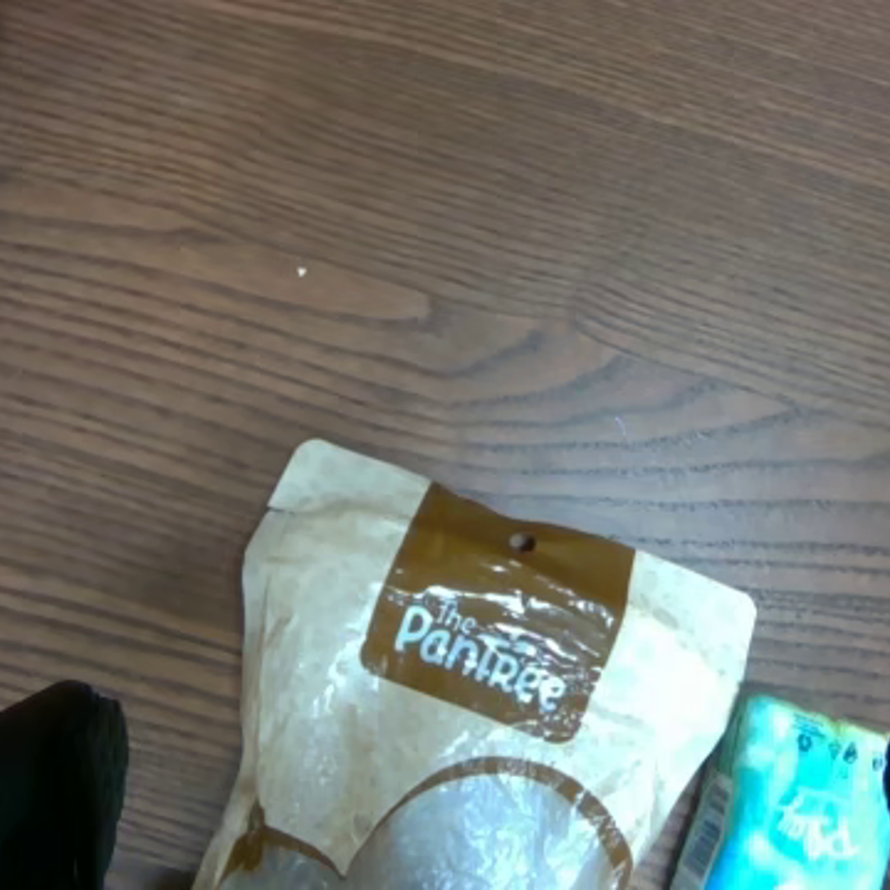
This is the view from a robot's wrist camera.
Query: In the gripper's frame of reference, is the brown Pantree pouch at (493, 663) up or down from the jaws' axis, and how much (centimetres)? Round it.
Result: The up/down offset of the brown Pantree pouch at (493, 663) from the tool axis, in gripper coordinates, is 8cm down.
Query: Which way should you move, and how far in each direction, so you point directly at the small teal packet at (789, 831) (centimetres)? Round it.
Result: Needs 8cm right and 13cm down to point at the small teal packet at (789, 831).
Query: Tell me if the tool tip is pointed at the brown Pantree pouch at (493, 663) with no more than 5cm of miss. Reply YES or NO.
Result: NO
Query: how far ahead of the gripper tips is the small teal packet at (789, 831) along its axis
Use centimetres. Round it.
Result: 9cm in the pointing direction.
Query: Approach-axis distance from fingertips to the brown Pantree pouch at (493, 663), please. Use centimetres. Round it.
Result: It's 11cm.
